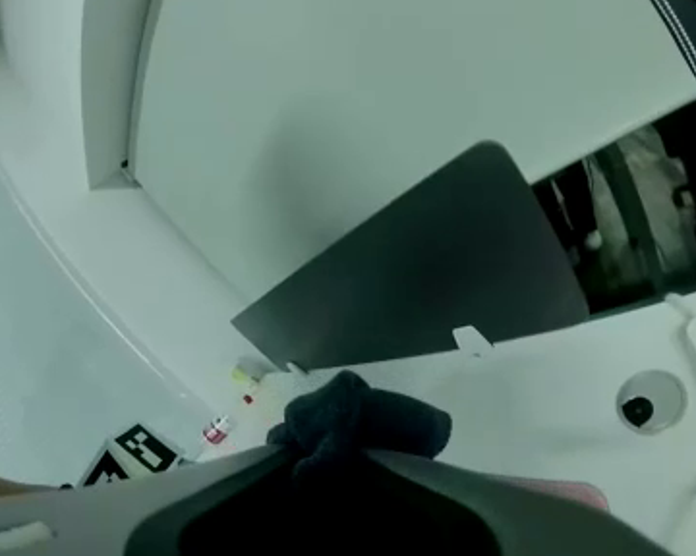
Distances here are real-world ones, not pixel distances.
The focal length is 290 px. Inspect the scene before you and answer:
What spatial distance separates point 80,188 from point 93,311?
0.41 meters

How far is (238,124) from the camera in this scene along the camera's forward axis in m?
0.52

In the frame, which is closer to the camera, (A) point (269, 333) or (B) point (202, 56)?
(B) point (202, 56)

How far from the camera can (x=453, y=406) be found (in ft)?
1.25

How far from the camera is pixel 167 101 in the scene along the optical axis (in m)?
0.57

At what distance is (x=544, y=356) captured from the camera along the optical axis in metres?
0.34

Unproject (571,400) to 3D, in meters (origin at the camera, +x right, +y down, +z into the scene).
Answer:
(0.251, 0.131, 0.265)

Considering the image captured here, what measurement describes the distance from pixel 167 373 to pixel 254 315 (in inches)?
15.22

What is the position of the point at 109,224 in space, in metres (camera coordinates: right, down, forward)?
(-0.749, -0.184, 0.757)

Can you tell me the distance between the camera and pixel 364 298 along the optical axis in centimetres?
46.4

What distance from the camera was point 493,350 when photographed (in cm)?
40.8

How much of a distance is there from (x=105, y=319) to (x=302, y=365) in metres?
0.61

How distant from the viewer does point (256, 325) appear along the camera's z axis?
72.2cm

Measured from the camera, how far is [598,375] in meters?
0.26

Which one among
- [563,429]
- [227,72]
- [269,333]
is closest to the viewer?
[563,429]

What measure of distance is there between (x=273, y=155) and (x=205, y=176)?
24.6 cm

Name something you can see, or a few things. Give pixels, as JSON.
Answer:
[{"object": "cloth", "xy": [356, 416]}]

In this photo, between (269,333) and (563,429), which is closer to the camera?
(563,429)
